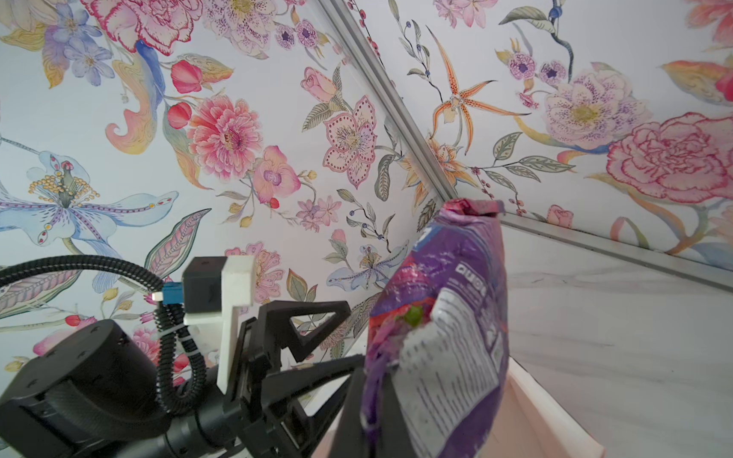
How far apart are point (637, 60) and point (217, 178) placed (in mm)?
605

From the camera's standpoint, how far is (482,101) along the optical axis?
0.482 m

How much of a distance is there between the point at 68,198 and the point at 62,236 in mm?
55

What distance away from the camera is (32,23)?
370 millimetres

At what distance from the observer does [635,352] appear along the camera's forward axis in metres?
0.382

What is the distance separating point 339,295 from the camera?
0.698 metres

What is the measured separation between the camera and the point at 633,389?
1.192 ft

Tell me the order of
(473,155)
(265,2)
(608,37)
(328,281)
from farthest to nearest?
(328,281) > (473,155) > (265,2) > (608,37)

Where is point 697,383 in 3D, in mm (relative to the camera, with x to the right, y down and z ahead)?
(387, 168, 334)

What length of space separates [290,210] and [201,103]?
0.230m

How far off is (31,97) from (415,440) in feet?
1.950

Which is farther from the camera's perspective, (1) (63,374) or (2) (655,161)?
(2) (655,161)

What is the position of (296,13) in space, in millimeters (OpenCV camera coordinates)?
(-127, -366, 518)

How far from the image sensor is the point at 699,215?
36.9 cm

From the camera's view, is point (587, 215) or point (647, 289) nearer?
point (647, 289)

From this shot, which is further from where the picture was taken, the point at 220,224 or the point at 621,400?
the point at 220,224

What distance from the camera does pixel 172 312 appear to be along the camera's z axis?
20.4cm

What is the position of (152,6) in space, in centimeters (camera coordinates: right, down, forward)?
(-31.7, -30.8, 42.3)

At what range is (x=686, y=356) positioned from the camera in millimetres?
352

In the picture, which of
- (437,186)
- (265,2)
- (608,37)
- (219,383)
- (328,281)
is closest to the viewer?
(219,383)

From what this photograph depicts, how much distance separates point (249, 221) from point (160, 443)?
396 millimetres

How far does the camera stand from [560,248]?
20.64 inches

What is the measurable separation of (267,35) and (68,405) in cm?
53.3
